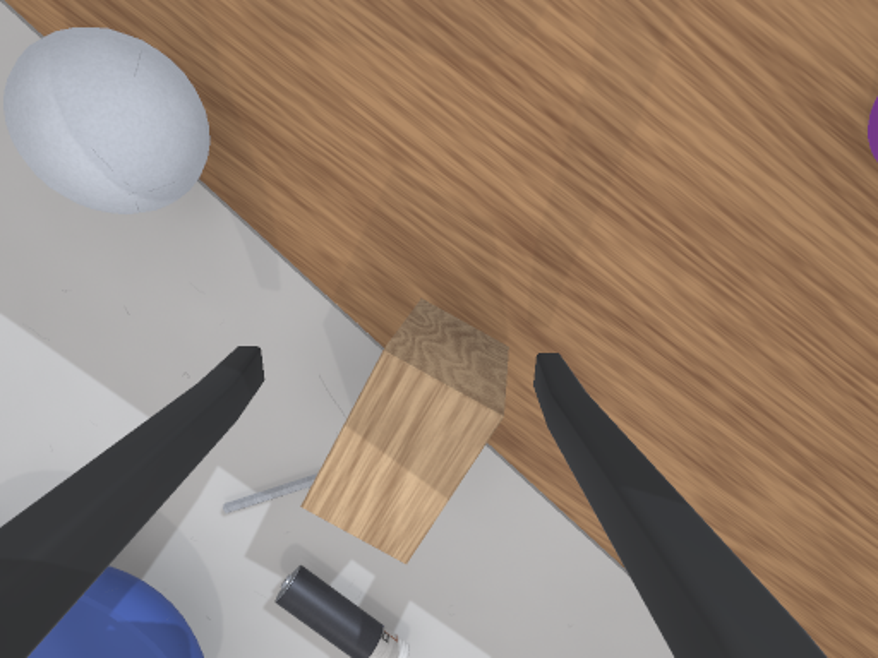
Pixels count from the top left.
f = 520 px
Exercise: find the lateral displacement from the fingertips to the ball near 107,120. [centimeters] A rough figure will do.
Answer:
The left/right gap between the gripper fingers and the ball near 107,120 measures 6 centimeters left.
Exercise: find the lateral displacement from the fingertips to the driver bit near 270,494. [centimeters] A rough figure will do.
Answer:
The left/right gap between the gripper fingers and the driver bit near 270,494 measures 5 centimeters left.
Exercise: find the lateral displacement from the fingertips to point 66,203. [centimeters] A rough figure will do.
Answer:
The left/right gap between the gripper fingers and point 66,203 measures 11 centimeters left.
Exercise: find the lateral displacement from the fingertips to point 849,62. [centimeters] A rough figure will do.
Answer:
The left/right gap between the gripper fingers and point 849,62 measures 11 centimeters right.
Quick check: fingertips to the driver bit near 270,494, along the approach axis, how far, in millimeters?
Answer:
Depth-wise, along the approach, the driver bit near 270,494 lies in front of the fingers by 20 millimeters.
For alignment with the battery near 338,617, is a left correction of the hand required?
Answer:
Yep
